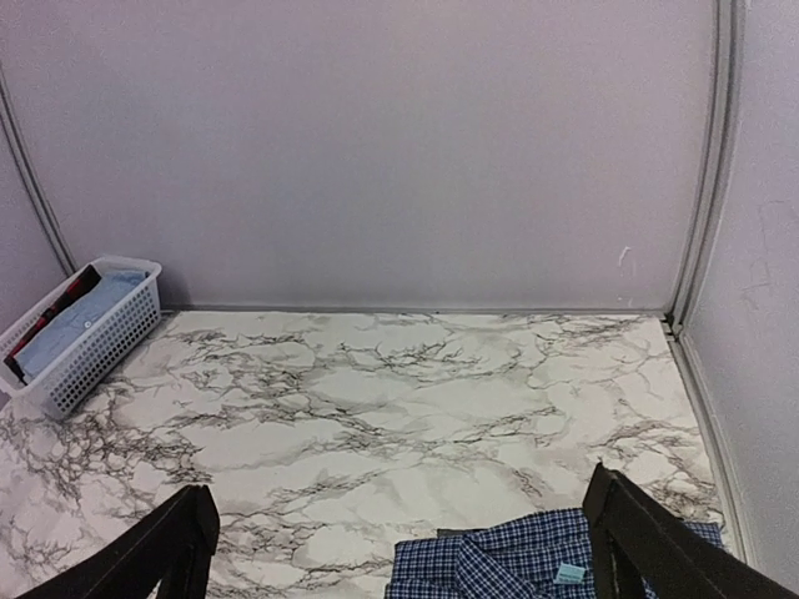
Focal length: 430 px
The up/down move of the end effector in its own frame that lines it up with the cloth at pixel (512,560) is 21.7 centimeters down.
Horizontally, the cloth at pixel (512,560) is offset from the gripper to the right.
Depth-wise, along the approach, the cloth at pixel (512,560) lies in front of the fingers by 9.9 centimeters.
